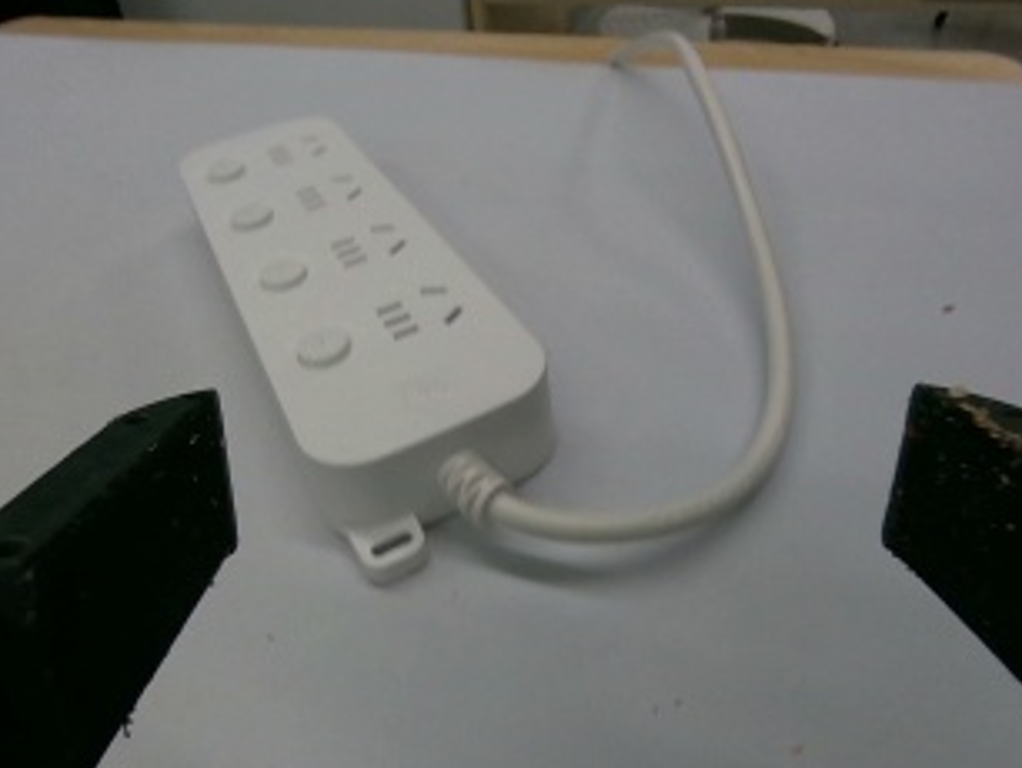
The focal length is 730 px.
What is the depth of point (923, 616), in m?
0.16
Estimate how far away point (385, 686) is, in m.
0.16
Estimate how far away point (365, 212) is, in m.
0.25
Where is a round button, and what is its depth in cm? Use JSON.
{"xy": [325, 345], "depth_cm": 19.6}
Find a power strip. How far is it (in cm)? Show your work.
Pixel: (402, 358)
Edge pixels: (268, 376), (484, 286)
Span in the image = sqrt((484 - 268)^2 + (376 - 286)^2) = 234 px
Real span: about 6.6 cm
Distance from the camera = focal length * real span / span in the image = 730 * 6.6 / 234 = 20.6 cm
